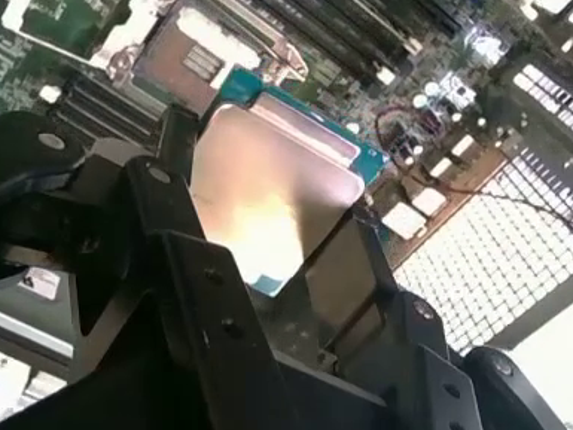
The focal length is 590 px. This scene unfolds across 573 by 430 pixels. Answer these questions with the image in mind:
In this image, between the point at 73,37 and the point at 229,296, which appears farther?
the point at 73,37

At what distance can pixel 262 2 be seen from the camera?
30.3 centimetres

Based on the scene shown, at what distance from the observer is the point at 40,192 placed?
0.314 ft

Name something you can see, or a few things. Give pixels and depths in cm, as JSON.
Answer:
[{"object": "cpu", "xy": [268, 197], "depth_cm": 14.0}]

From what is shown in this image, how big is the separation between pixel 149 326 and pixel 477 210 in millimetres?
278

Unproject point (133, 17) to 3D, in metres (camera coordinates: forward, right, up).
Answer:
(0.295, -0.079, 0.102)

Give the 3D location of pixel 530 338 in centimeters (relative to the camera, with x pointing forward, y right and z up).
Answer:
(25.0, 10.0, -5.1)

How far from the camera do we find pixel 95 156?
0.113 m

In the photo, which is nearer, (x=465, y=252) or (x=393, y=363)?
(x=393, y=363)

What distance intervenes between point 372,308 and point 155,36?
0.232m

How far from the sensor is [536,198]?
0.991 ft

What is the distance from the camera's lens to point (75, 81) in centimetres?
31.7

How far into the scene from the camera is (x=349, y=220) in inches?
5.82

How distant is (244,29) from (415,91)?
4.12 inches

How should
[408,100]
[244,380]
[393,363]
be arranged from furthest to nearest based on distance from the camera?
1. [408,100]
2. [393,363]
3. [244,380]

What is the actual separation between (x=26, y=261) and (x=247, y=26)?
244mm

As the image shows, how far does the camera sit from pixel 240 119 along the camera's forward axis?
0.424 ft

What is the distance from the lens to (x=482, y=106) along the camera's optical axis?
0.353 m
